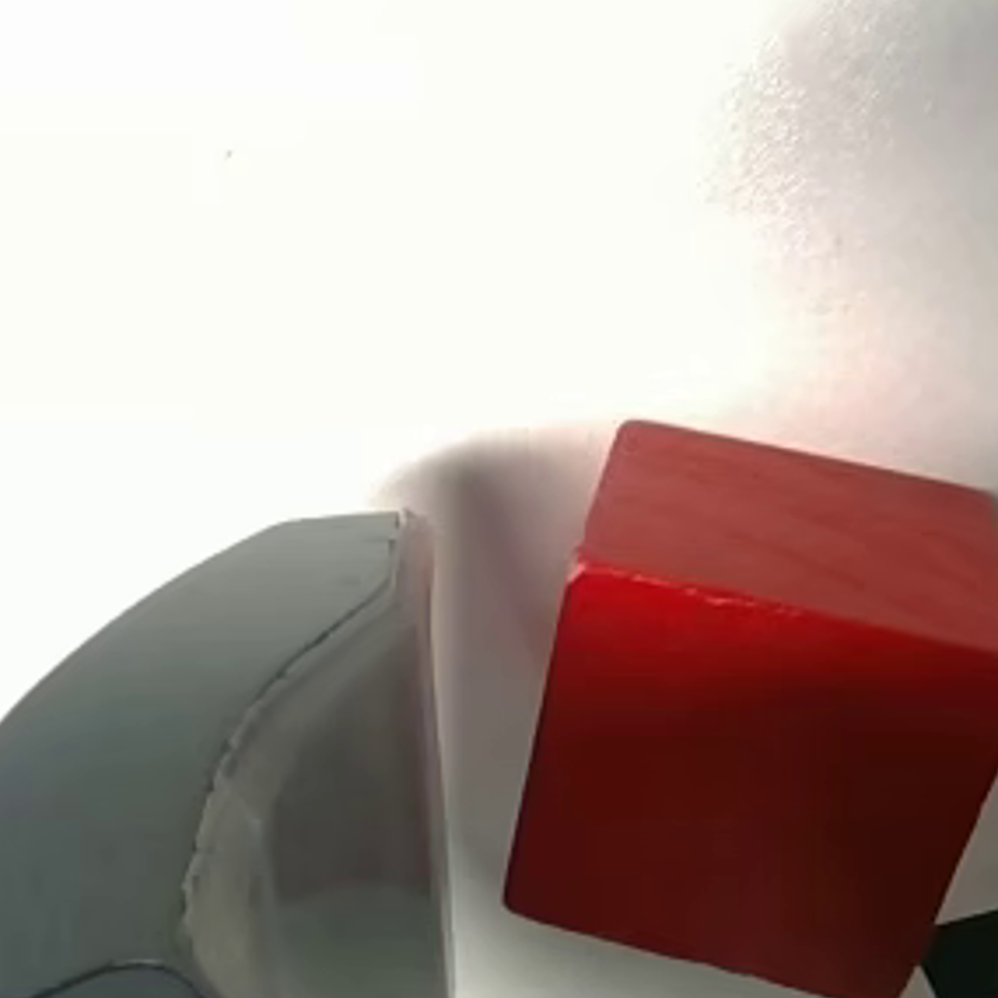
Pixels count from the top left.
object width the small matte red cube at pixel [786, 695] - 3.9 centimetres
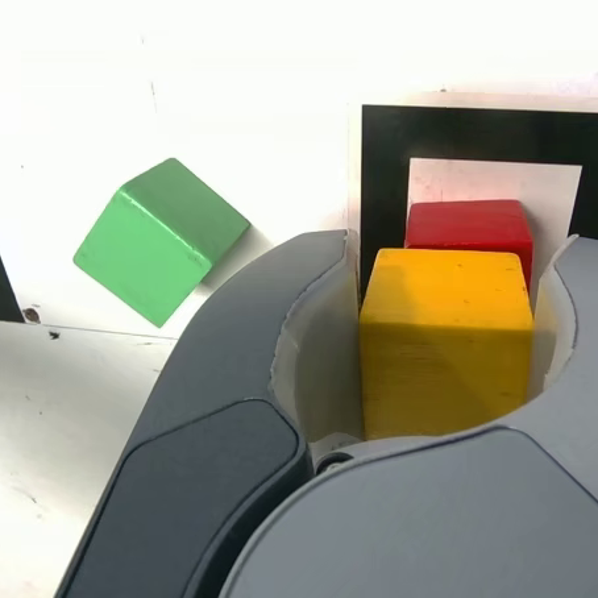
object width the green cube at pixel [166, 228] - 5.3 centimetres
